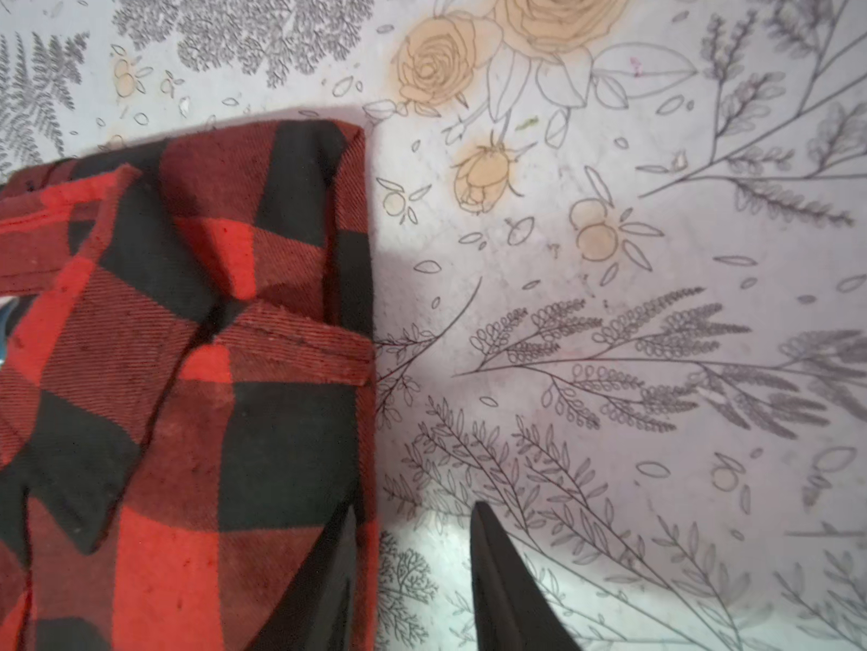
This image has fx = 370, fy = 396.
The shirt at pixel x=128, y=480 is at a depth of 0.103 metres.
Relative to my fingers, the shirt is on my left.
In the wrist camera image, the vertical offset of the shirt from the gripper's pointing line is 0.002 metres up.
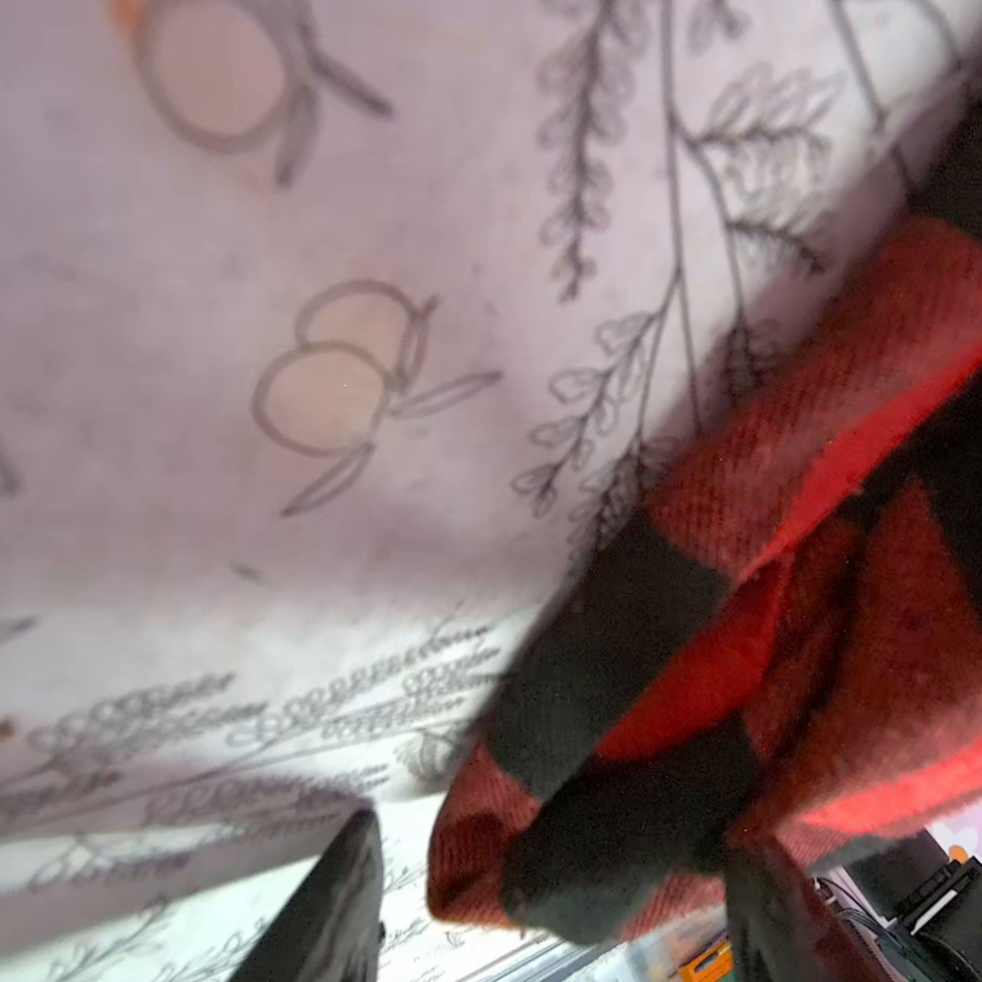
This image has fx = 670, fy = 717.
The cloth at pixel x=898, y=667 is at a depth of 0.072 metres.
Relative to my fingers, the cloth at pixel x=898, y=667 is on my right.
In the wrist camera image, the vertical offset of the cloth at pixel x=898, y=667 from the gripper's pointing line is 0.036 metres up.
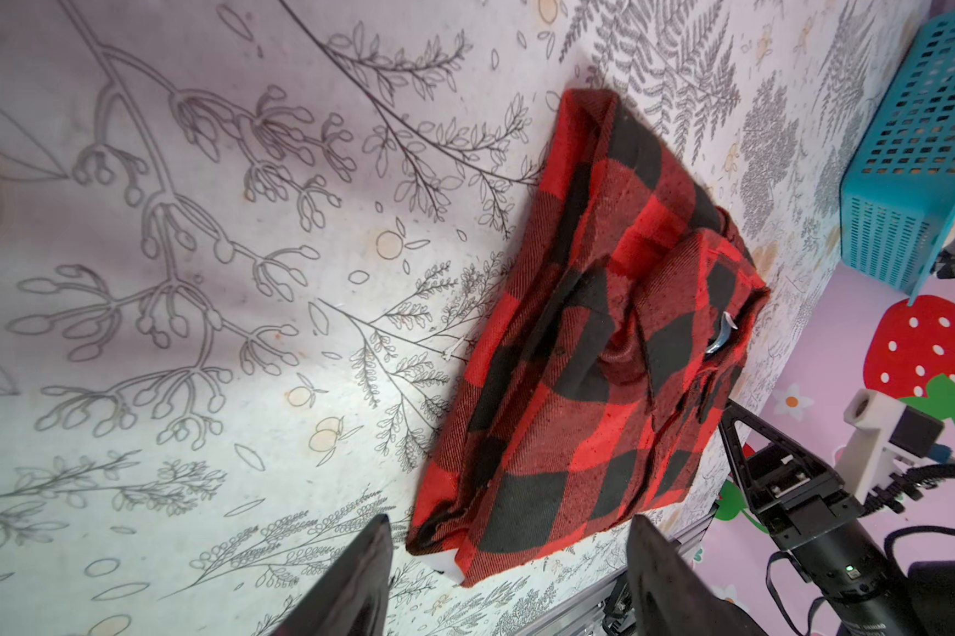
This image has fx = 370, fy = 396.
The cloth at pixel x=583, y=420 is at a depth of 0.157 metres.
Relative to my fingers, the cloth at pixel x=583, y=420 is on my right.
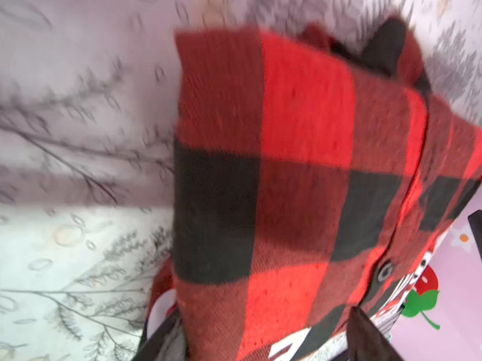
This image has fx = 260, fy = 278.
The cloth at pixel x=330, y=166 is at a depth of 0.098 metres.
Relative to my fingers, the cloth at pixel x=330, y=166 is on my right.
